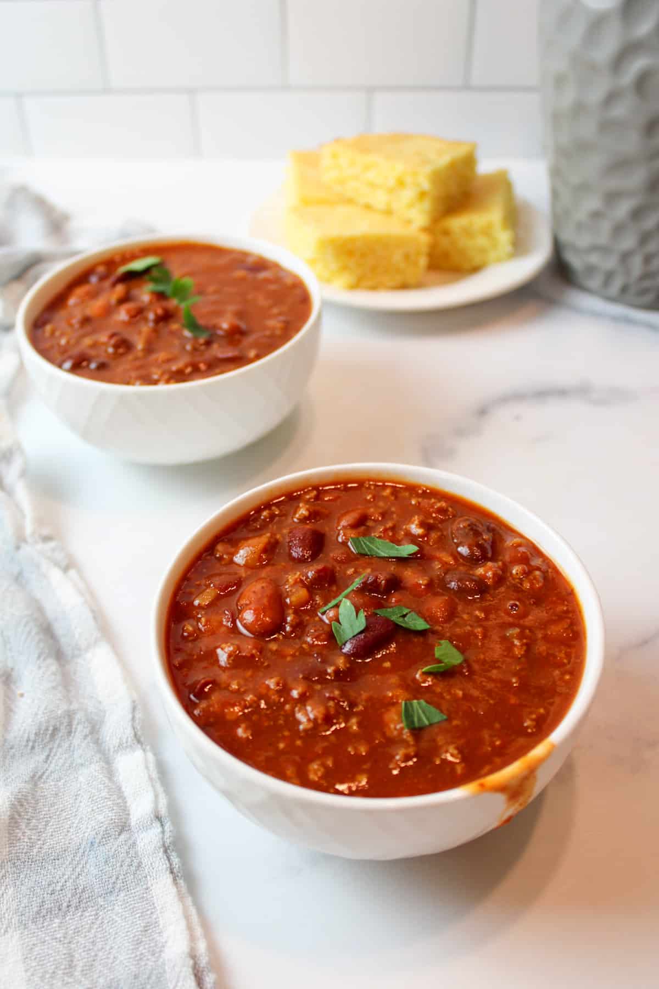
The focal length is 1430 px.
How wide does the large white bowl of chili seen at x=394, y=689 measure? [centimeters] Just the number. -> 13.3
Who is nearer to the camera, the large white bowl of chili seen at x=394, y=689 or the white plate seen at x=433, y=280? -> large white bowl of chili
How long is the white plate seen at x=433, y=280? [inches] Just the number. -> 6.0
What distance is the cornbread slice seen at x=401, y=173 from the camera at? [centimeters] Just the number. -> 74.2
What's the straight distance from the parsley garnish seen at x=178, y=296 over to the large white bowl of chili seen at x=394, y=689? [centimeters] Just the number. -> 25.7
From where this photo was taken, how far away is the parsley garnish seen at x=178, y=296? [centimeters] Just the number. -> 65.8
